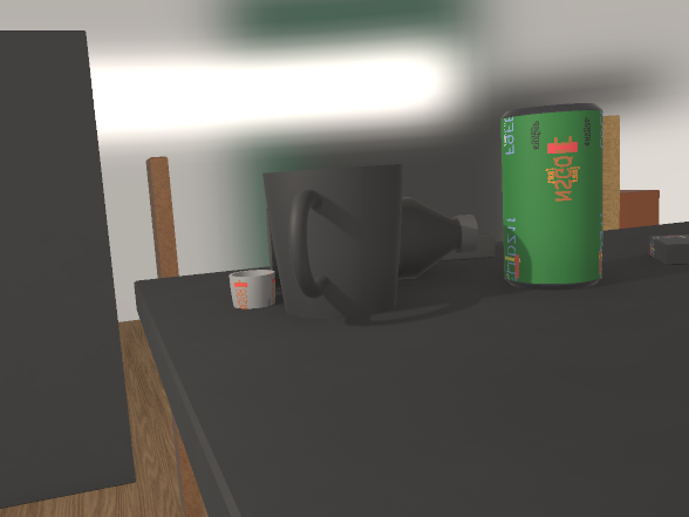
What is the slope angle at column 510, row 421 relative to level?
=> 0°
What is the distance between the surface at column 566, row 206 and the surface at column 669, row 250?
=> 14 cm
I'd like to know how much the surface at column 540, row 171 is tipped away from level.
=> 90°
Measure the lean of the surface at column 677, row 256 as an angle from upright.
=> 0°
